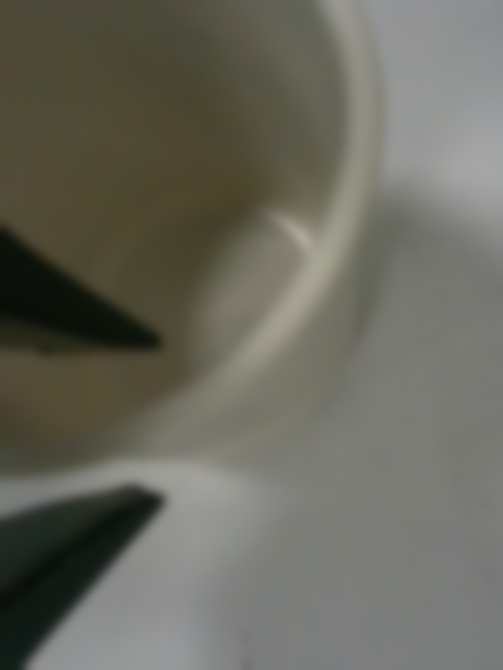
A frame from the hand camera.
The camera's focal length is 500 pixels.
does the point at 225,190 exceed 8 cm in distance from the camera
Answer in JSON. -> {"result": true}
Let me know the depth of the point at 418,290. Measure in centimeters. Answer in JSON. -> {"result_cm": 14.7}
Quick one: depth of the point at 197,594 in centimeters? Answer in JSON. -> {"result_cm": 13.5}
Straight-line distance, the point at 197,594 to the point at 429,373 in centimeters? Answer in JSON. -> {"result_cm": 9.0}
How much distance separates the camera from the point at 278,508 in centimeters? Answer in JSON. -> {"result_cm": 13.7}
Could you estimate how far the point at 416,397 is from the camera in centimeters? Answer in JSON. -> {"result_cm": 13.9}
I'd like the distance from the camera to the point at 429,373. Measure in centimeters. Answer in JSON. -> {"result_cm": 14.0}
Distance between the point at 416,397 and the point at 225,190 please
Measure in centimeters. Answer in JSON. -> {"result_cm": 8.3}
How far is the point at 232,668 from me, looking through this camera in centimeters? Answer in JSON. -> {"result_cm": 12.9}
